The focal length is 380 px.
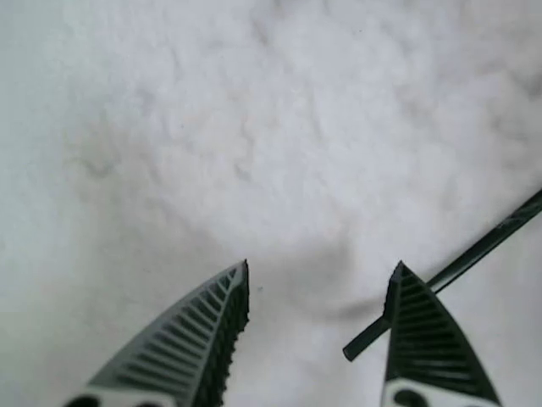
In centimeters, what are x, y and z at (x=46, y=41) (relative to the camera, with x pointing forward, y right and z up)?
(16.1, -9.0, 6.6)

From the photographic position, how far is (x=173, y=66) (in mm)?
148

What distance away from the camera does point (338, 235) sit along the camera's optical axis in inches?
5.37

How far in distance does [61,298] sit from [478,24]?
18.7 cm

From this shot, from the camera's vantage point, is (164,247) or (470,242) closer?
(470,242)

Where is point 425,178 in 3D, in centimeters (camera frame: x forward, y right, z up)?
(12.9, 5.4, 0.7)

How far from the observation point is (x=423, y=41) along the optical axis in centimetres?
12.7

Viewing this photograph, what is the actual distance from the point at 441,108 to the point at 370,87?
0.024 m

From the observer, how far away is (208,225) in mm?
147

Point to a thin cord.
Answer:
(483, 246)

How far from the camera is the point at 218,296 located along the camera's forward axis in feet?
0.367

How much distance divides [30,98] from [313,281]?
0.458ft

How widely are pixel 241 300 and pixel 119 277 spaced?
0.066m

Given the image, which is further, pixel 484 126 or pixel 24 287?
pixel 24 287

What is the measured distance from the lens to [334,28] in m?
0.134

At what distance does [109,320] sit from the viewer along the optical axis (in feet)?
0.522

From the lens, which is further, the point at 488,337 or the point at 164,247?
the point at 164,247

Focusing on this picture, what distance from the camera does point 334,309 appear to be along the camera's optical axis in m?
0.138
